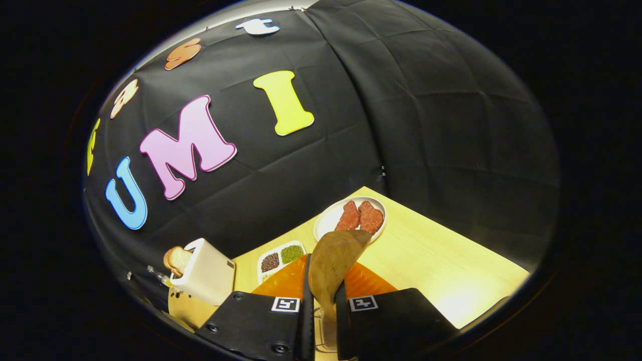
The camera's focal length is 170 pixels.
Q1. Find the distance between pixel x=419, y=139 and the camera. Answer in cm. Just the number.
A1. 58.4

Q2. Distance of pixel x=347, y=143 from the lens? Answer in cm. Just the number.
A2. 67.7

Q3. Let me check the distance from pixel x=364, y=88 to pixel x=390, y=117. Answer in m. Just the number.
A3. 0.198

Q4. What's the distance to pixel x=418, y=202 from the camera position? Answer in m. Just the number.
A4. 0.757

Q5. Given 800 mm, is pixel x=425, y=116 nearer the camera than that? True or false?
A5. True.

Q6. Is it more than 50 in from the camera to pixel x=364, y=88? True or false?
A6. False.

